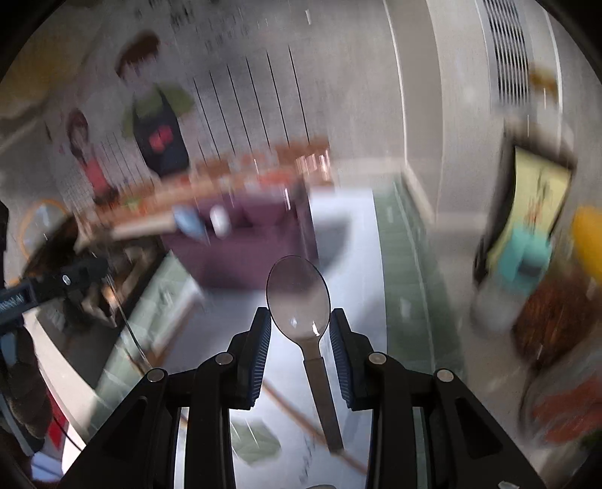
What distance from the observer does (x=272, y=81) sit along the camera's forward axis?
33.4cm

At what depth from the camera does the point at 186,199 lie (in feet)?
1.797

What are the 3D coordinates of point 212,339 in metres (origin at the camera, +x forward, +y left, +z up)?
(0.263, 0.110, -0.104)

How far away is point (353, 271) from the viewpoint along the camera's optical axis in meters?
0.300

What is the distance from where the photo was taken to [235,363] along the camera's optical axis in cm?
7.5

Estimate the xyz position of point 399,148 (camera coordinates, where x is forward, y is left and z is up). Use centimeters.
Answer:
(38.4, -19.2, 20.8)

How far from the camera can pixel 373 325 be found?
0.237 m

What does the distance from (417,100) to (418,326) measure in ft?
1.003

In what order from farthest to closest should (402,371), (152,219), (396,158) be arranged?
1. (152,219)
2. (396,158)
3. (402,371)

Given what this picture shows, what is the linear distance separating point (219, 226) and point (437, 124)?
27.8cm

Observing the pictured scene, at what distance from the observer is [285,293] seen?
0.136 meters

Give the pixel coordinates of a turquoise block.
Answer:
(527, 255)

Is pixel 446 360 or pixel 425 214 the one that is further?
pixel 425 214

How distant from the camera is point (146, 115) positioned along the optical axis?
39.5cm

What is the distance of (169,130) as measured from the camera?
42.5 cm

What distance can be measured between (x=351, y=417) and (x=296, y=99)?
476 mm

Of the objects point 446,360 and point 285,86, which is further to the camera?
point 285,86

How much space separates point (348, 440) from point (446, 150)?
30.7 cm
